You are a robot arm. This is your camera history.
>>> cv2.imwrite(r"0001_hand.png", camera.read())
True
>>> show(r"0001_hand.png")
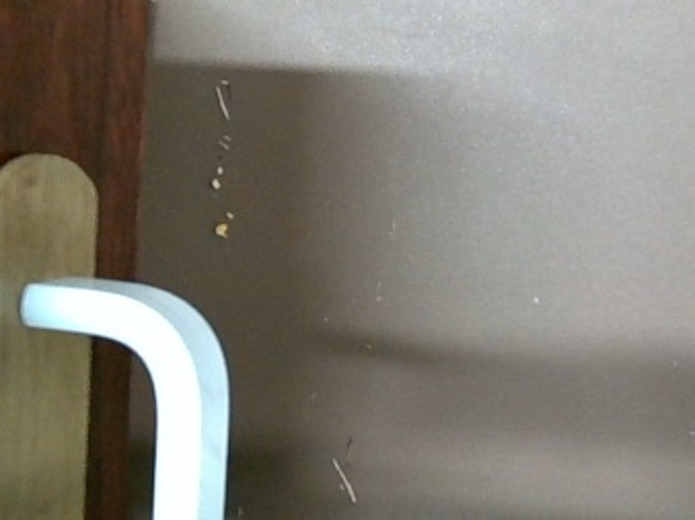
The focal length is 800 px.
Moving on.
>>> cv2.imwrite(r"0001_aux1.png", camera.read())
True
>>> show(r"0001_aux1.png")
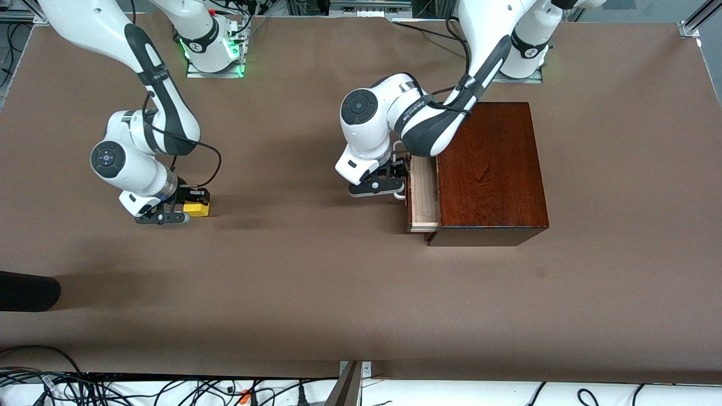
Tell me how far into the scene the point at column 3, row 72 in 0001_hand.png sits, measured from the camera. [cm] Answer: 15.5 cm
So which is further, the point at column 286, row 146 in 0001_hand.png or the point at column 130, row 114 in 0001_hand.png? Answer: the point at column 286, row 146 in 0001_hand.png
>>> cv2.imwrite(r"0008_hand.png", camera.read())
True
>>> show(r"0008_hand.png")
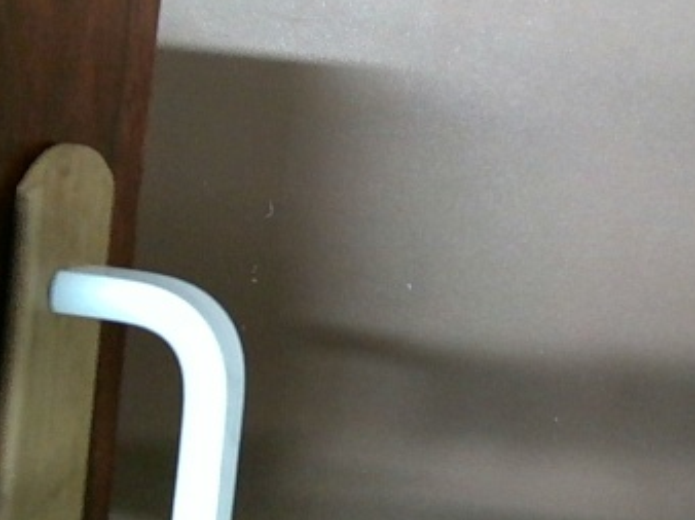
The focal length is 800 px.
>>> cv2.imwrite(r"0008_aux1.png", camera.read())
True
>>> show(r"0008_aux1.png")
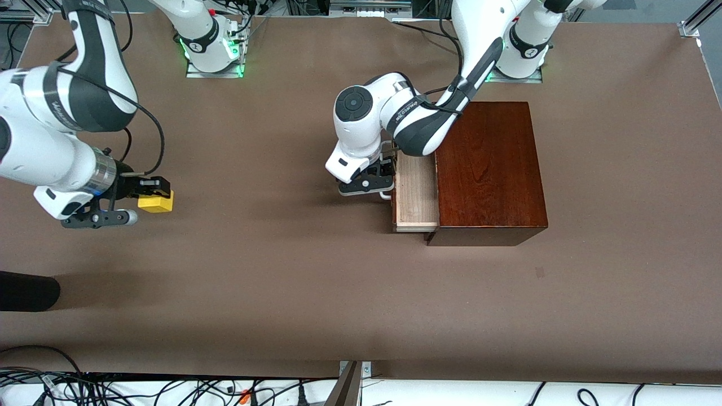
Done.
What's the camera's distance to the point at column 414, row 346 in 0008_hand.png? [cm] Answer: 28.1 cm
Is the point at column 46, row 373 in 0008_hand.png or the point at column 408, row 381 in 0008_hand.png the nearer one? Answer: the point at column 46, row 373 in 0008_hand.png
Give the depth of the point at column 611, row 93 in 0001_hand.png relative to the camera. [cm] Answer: 25.3 cm
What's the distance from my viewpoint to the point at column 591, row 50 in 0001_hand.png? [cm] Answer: 25.4 cm
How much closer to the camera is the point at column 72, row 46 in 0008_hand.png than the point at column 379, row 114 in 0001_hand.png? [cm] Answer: 11.5 cm
